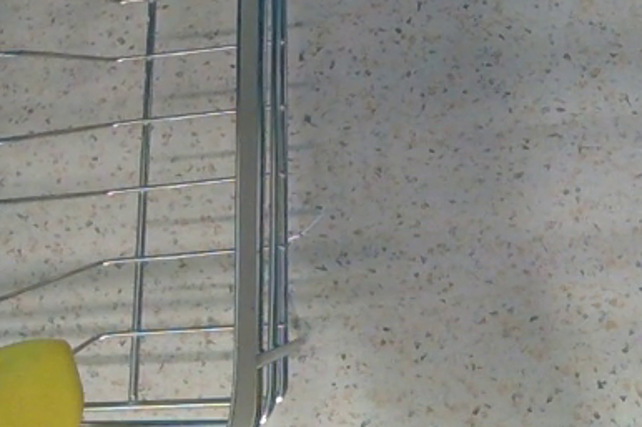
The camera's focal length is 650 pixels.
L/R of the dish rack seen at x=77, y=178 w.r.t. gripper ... Left.
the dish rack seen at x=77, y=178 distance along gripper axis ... 20 centimeters.
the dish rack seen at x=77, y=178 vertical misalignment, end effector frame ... Down: 9 centimeters.
